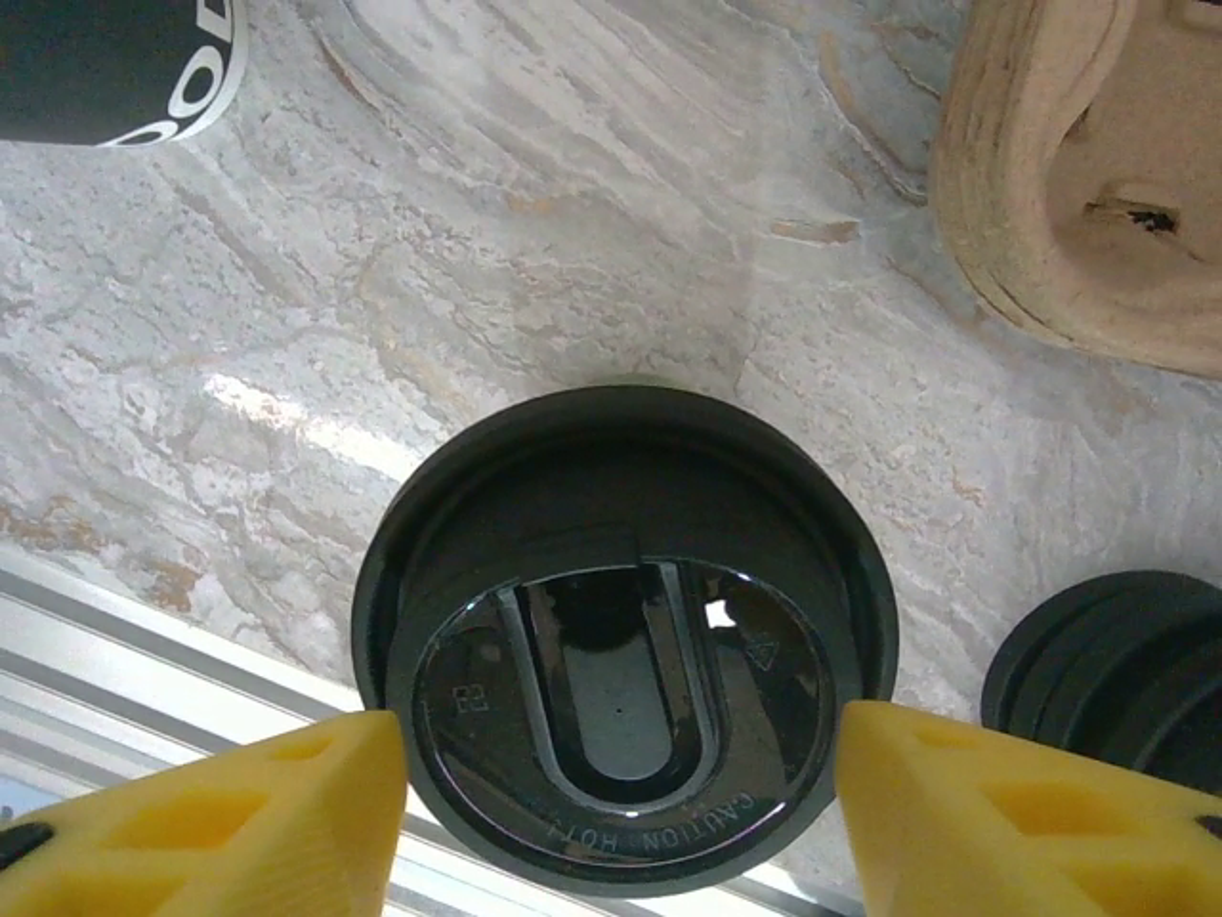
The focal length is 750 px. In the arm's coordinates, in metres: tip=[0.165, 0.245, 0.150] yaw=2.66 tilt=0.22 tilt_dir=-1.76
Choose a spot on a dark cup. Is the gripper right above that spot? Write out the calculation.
Dark cup: pixel (96, 71)
Spot straight below the gripper: (626, 690)
Error right in the image: about -0.108 m
Error up in the image: about 0.100 m
Image right, in the arm's axes = (cos(yaw), sin(yaw)) = (cos(2.66), sin(2.66)) = (-0.886, 0.463)
Image up, in the arm's axes = (-sin(yaw), cos(yaw)) = (-0.463, -0.886)
Move = error right * image right + error up * image up = -0.108 * (-0.886, 0.463) + 0.100 * (-0.463, -0.886) = (0.049, -0.139) m
Goal = tip + move = (0.165, 0.245) + (0.049, -0.139) = (0.214, 0.106) m
Length of the move = sqrt(0.049^2 + (-0.139)^2) = 0.147 m
Lined up (within 0.02 m)? 0.147 >= 0.02, so no
